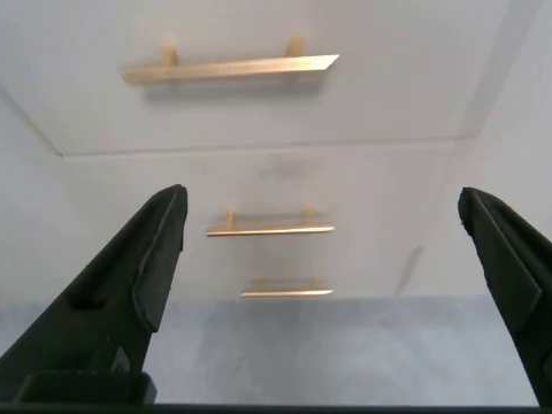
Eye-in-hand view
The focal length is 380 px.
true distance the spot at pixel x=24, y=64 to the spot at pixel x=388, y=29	0.319 meters.
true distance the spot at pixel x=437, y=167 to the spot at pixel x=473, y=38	0.176 meters.
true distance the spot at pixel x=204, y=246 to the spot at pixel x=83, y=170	0.216 meters.
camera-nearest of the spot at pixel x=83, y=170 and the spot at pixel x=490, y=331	The spot at pixel x=83, y=170.
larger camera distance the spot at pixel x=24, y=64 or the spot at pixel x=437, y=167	The spot at pixel x=437, y=167.
